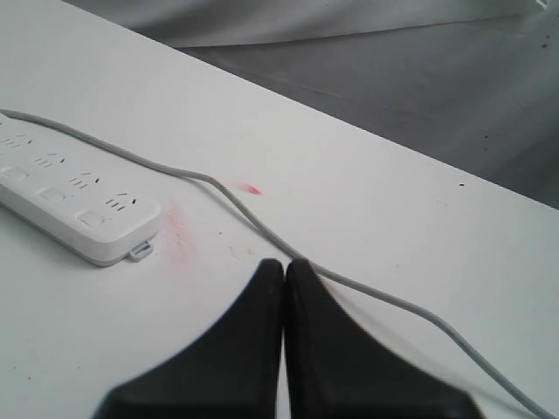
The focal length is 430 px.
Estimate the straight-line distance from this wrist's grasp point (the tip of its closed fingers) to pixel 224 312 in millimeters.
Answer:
237

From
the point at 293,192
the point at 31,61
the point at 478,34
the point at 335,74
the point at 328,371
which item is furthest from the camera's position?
the point at 335,74

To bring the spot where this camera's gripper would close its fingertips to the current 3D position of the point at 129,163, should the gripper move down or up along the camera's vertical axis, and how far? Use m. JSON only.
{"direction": "up", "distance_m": 0.064}

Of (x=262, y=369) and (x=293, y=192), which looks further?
(x=293, y=192)

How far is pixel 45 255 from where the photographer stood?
1.125 feet

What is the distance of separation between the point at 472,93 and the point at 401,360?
134.7 centimetres

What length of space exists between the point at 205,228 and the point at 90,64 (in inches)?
15.70

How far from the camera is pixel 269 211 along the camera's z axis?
1.549 feet

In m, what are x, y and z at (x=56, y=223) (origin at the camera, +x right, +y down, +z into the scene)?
(-0.172, 0.025, 0.336)

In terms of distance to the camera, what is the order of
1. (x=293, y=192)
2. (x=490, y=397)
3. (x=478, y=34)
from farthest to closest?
(x=478, y=34), (x=293, y=192), (x=490, y=397)

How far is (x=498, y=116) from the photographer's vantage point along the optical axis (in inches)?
50.00

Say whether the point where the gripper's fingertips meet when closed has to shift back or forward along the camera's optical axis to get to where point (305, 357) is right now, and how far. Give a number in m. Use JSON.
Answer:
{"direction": "back", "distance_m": 0.051}

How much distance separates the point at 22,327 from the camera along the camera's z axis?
291 millimetres

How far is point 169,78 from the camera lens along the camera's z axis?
701 mm

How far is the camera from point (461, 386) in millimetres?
348

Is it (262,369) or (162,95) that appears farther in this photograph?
(162,95)

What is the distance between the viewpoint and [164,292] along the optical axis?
344 mm

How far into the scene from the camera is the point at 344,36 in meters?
1.291

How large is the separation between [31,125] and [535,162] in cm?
132.0

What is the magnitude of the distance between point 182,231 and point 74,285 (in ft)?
0.349

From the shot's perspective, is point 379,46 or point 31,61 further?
point 379,46

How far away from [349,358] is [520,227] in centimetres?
61.4

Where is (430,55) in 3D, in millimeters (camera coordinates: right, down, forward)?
(435, -390, 1248)

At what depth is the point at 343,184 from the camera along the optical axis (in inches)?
22.19

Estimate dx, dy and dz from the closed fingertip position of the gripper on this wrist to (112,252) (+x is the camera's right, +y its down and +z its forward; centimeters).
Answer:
(-13.1, 1.4, 21.7)

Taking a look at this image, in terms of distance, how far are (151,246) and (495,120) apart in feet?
3.932

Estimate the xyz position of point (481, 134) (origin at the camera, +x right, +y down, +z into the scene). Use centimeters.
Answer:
(61.0, -16.9, 130.5)
